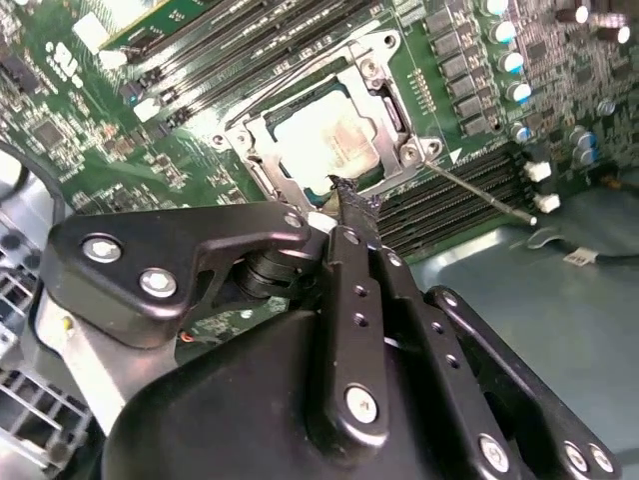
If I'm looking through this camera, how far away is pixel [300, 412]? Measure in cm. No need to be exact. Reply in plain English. The distance from the camera to pixel [300, 412] is 6cm.
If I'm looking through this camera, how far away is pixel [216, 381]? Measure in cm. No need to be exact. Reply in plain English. The distance from the camera to pixel [216, 381] is 6cm.
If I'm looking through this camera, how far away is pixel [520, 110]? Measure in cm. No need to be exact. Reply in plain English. The distance from the camera to pixel [520, 110] is 19cm.
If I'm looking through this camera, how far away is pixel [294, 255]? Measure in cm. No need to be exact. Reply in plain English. The distance from the camera to pixel [294, 255] is 11cm.
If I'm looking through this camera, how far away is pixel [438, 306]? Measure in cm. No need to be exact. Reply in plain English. The distance from the camera to pixel [438, 306] is 11cm.
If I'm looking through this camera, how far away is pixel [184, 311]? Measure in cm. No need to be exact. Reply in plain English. The distance from the camera to pixel [184, 311] is 7cm.
